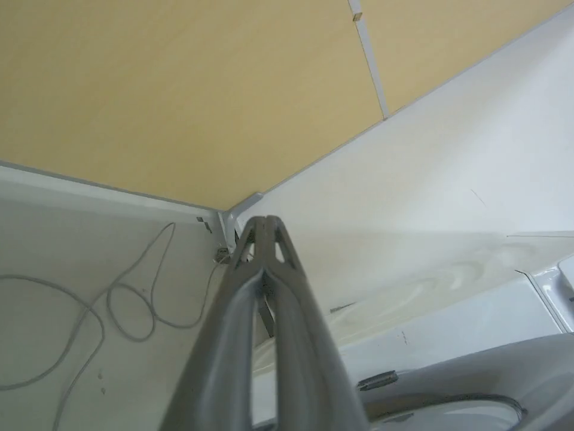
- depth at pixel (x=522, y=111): 88.0 centimeters
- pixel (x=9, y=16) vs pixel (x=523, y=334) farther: pixel (x=523, y=334)
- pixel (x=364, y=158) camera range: 111.3 centimeters
